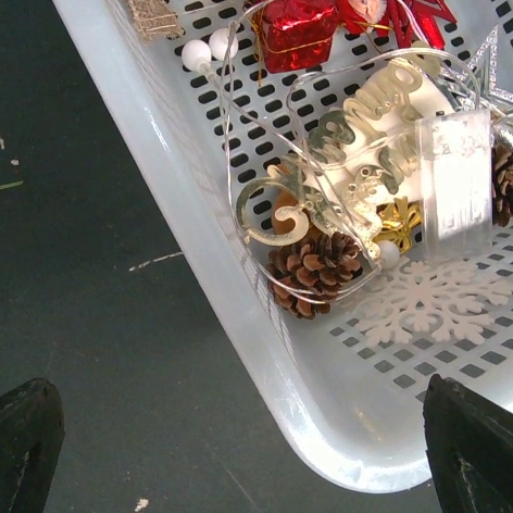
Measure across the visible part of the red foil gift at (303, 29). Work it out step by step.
Actual span ≈ 3.9 cm
Endpoints: (257, 40), (337, 22)
Span in the image = √((337 - 257)² + (40 - 22)²) = 82 px
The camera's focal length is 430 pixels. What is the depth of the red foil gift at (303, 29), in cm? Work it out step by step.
Depth = focal length · actual span / span in the image = 430 · 3.9 / 82 = 20.5 cm
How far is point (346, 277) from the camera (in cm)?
19.8
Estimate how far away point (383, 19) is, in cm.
23.7
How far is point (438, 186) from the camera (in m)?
0.216
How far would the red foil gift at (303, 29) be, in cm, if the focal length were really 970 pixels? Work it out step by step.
Depth = focal length · actual span / span in the image = 970 · 3.9 / 82 = 46.1 cm
